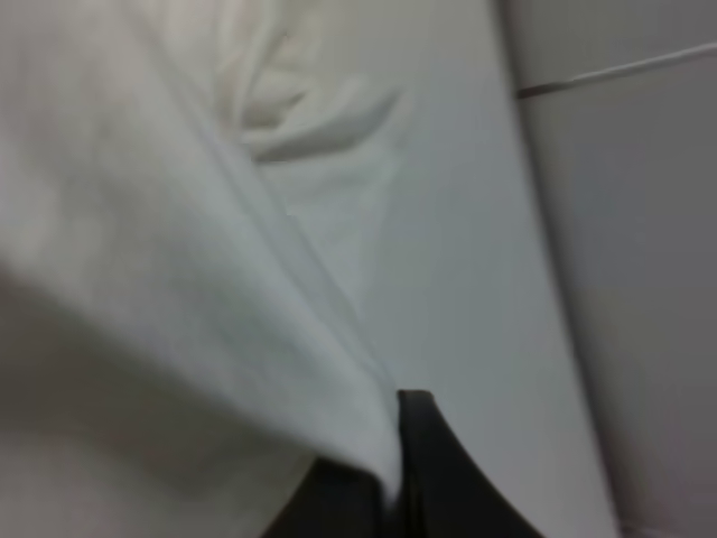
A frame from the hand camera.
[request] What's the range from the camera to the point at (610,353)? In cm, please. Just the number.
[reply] 57.1
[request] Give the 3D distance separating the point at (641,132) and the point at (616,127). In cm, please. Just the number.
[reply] 1.8
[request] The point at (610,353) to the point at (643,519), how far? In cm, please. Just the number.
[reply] 17.6
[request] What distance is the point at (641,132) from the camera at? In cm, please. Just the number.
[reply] 48.6
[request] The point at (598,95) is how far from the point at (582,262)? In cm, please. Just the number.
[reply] 13.1
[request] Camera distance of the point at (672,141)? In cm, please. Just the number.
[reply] 47.2
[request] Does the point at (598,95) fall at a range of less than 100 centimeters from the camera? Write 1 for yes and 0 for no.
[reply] 1
